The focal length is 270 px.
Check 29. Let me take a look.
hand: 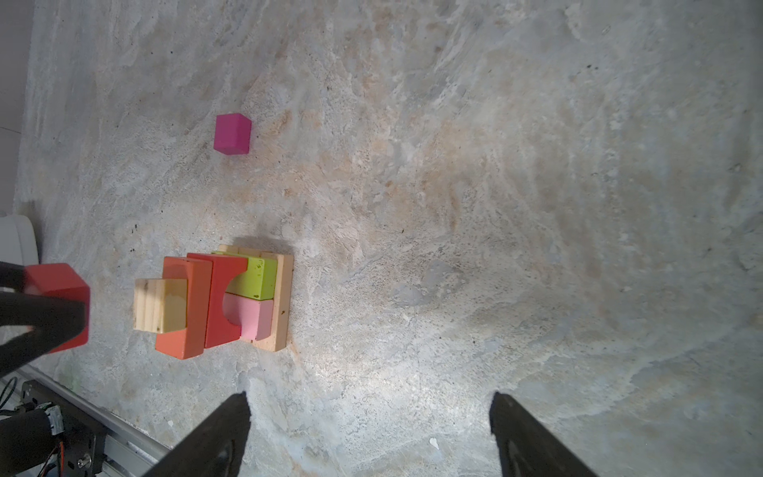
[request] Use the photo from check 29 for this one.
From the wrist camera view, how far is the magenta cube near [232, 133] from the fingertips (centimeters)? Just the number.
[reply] 24.9
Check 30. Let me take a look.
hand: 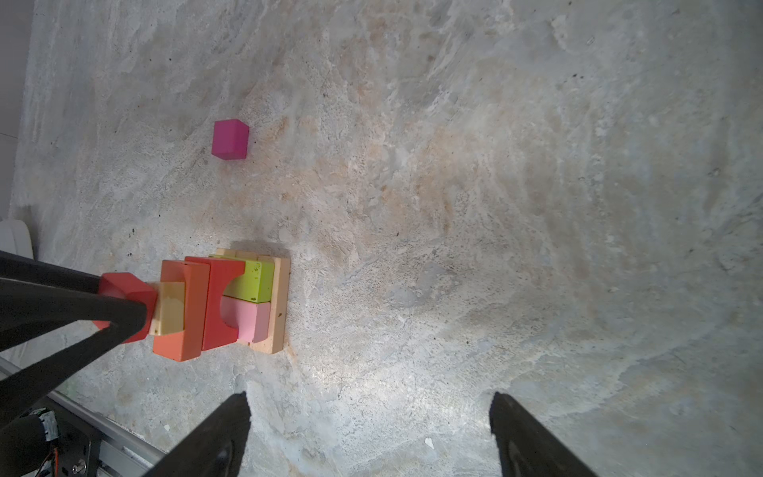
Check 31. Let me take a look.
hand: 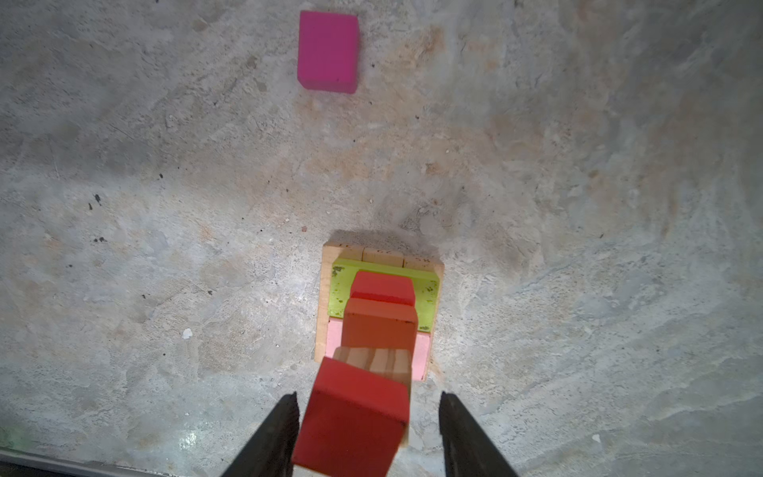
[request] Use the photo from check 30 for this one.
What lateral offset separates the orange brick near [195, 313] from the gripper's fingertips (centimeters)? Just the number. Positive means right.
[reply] -11.4
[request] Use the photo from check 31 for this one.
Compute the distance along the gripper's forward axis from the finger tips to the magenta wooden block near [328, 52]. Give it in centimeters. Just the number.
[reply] 10.8
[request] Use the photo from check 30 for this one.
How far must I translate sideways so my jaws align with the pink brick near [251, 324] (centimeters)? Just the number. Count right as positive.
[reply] -8.9
